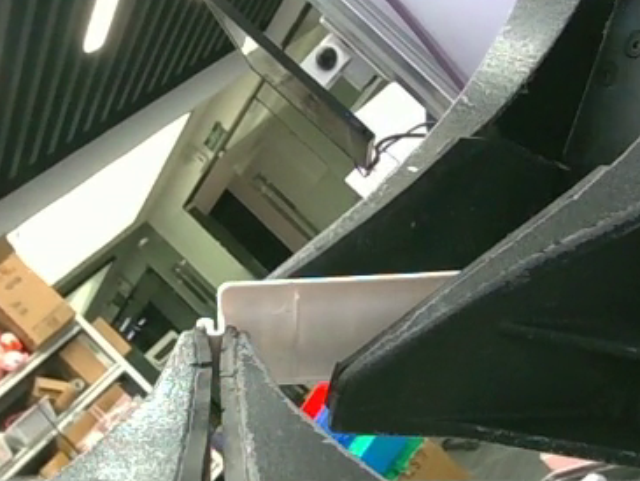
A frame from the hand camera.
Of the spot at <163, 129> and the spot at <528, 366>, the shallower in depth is the spot at <528, 366>.
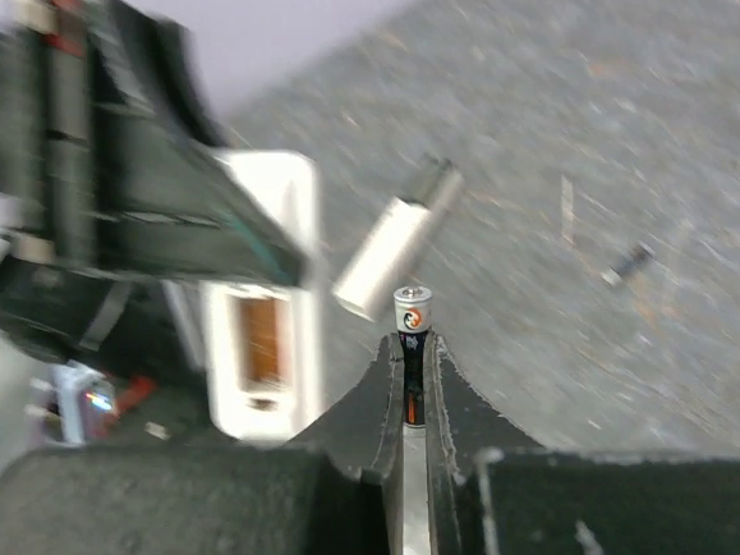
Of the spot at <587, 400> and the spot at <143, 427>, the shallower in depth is the spot at <587, 400>.
